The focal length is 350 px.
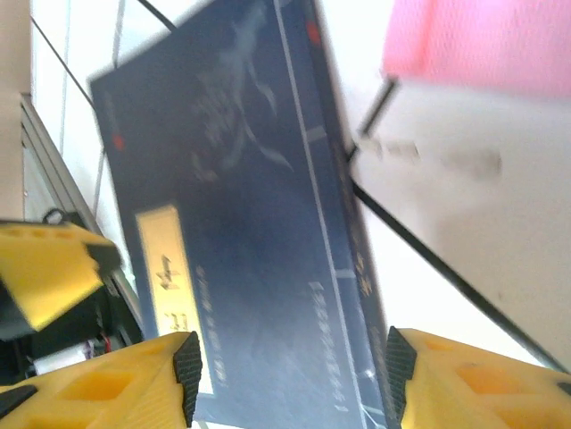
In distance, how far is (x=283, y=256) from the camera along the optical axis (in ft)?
0.45

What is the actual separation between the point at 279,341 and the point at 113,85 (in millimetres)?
166

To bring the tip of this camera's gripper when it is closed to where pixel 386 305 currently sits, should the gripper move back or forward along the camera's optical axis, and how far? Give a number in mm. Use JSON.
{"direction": "forward", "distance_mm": 31}

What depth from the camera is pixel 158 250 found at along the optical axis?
0.18 meters

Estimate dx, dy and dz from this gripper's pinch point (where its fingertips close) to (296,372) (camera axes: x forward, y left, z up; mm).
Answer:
(51, -3, -28)

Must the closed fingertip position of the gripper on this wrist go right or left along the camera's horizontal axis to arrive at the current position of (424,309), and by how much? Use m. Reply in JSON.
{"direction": "right", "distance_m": 0.043}

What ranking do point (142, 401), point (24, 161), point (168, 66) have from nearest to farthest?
point (142, 401) → point (168, 66) → point (24, 161)

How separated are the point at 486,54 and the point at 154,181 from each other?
0.15m

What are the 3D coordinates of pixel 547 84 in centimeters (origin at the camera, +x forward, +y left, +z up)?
(8.3, -6.2, 3.2)

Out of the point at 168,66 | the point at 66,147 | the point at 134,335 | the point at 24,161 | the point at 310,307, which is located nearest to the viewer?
the point at 310,307

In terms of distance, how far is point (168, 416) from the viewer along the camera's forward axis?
72 millimetres

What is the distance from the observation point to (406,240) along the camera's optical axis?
0.378ft

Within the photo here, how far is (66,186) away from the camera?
37.5 centimetres

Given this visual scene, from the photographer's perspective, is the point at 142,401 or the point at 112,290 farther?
the point at 112,290

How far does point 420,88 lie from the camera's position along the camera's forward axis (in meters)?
0.10

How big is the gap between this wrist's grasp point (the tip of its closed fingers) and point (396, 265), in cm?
4.8

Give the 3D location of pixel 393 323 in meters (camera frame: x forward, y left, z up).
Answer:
(0.123, -0.038, -0.037)

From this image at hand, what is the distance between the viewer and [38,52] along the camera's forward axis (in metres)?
0.37

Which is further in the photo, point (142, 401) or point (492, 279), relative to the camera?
point (492, 279)

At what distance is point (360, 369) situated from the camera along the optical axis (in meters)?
0.13

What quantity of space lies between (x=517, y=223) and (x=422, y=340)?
4.2 centimetres

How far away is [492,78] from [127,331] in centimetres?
30.6

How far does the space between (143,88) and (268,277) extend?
0.389ft

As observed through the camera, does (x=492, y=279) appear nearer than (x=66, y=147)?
Yes

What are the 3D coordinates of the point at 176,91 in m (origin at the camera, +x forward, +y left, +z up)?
(0.165, 0.051, 0.059)

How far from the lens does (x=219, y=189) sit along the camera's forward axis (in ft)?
0.50

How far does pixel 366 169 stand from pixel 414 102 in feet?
0.09
